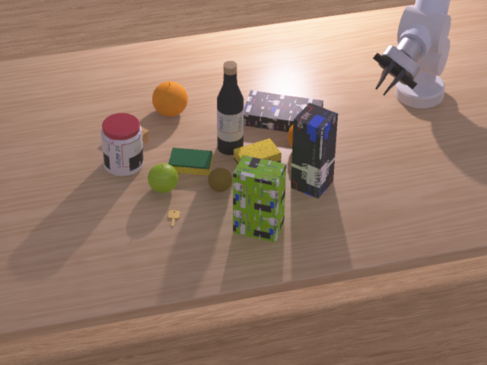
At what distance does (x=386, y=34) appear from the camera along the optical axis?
3.258 metres

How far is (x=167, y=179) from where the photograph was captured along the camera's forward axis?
2.748 meters

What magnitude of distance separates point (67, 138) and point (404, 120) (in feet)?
2.585

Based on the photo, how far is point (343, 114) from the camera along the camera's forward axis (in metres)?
3.006

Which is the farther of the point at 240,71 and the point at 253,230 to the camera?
the point at 240,71

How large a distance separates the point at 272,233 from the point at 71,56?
32.64 inches

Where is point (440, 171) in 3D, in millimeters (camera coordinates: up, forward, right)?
(25, 2851, 443)

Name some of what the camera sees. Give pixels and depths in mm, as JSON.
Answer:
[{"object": "sponge", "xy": [191, 161], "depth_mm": 2831}, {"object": "bottle", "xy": [230, 112], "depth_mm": 2807}]

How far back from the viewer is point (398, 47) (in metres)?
2.768

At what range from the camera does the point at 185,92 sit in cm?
296.9

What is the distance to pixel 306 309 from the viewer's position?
3.588 meters

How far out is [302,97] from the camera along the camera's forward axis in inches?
117.95

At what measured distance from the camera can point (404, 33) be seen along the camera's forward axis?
2795mm

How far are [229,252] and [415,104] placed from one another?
25.93 inches

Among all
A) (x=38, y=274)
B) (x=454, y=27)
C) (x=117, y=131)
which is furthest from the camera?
(x=454, y=27)

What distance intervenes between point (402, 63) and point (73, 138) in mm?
776

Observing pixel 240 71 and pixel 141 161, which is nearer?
pixel 141 161

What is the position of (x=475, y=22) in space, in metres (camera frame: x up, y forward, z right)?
(0.416, 3.303, 0.604)
